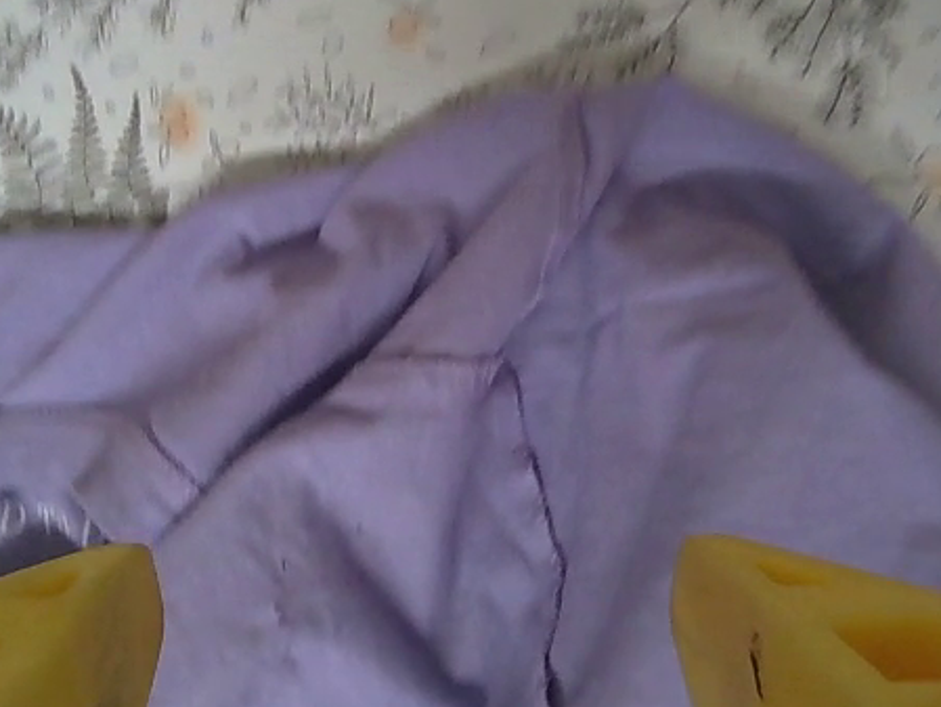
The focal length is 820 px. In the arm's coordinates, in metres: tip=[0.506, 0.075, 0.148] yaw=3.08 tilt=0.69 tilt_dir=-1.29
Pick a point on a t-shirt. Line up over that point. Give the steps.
T-shirt: pixel (527, 456)
Going straight down, the gripper lands at: (541, 498)
Gap right in the picture ≈ -0.004 m
Gap up in the picture ≈ 0.011 m
Picture right, in the arm's axes = (cos(yaw), sin(yaw)) = (cos(3.08), sin(3.08)) = (-0.998, 0.062)
Picture up, in the arm's axes = (-sin(yaw), cos(yaw)) = (-0.062, -0.998)
Move = gap right * picture right + gap up * picture up = -0.004 * (-0.998, 0.062) + 0.011 * (-0.062, -0.998) = (0.003, -0.011) m
Goal = tip + move = (0.506, 0.075) + (0.003, -0.011) = (0.509, 0.064) m
Distance to move = sqrt(0.003^2 + (-0.011)^2) = 0.011 m
Lined up already (within 0.02 m)? 0.011 < 0.02, so yes
